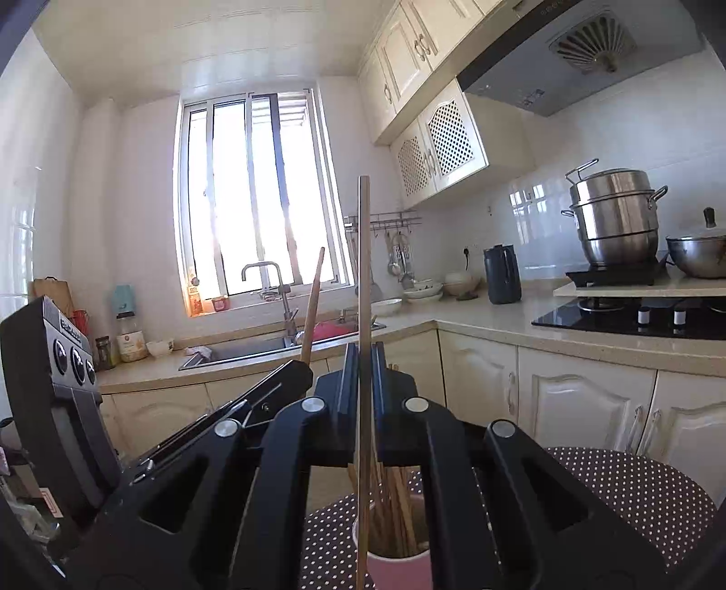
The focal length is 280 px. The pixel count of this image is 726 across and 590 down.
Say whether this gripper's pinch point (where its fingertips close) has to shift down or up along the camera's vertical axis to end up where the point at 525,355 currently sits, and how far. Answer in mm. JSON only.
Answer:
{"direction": "down", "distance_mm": 154}

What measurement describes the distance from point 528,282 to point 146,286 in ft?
6.207

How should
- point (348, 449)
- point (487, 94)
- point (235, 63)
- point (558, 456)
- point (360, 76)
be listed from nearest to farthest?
1. point (348, 449)
2. point (558, 456)
3. point (487, 94)
4. point (235, 63)
5. point (360, 76)

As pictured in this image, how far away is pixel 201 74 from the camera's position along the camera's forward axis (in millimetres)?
1091

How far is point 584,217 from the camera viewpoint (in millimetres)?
550

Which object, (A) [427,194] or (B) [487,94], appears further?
(A) [427,194]

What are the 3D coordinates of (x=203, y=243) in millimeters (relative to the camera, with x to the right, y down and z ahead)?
(-881, -195, 1336)

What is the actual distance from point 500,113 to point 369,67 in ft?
2.859

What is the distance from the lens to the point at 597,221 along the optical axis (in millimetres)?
509

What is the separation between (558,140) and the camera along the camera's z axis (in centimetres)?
82.8

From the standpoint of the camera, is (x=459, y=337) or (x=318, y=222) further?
(x=318, y=222)

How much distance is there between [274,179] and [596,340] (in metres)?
1.611

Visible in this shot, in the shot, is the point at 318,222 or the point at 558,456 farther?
the point at 318,222

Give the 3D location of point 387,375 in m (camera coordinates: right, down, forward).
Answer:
(0.008, 0.034, 0.095)

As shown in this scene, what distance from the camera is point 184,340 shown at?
1164mm

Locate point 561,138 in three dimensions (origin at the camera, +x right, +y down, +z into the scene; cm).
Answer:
(78.7, -56.7, 81.1)

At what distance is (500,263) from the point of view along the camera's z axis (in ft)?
3.179

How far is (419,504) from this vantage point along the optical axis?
0.592 ft

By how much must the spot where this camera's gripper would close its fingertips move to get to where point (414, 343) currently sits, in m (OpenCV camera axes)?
(0.177, 0.191, 0.844)

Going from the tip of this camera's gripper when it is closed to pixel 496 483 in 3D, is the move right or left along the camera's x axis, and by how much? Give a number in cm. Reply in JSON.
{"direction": "right", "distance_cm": 3.2}

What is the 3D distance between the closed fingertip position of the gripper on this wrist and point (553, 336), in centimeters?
59.9

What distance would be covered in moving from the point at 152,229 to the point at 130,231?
0.473 ft

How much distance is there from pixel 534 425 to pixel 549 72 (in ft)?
3.432

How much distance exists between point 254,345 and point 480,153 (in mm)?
1268

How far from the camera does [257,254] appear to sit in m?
1.431

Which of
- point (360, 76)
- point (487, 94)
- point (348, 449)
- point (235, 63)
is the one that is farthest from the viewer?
point (360, 76)

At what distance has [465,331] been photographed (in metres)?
0.834
